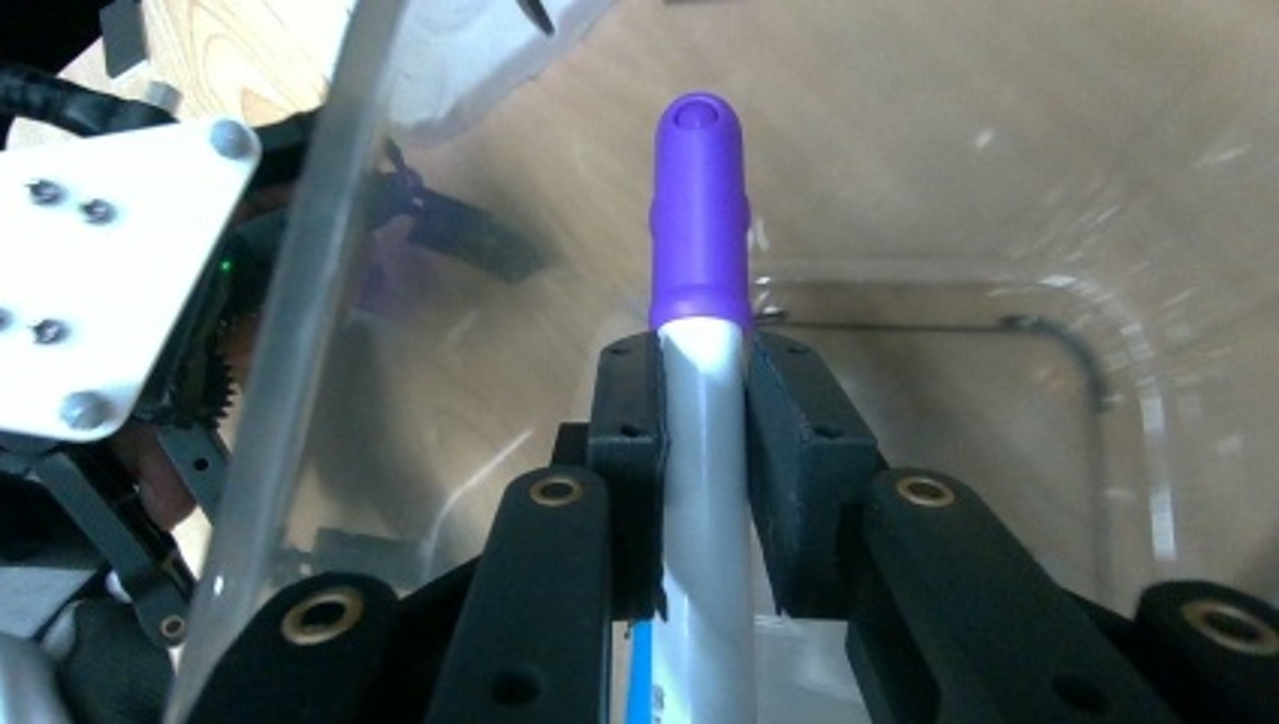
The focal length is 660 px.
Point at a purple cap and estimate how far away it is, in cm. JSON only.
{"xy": [698, 212], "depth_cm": 11.6}
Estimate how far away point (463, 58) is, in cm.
25.4
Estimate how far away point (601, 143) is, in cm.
22.8
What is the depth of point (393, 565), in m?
0.21
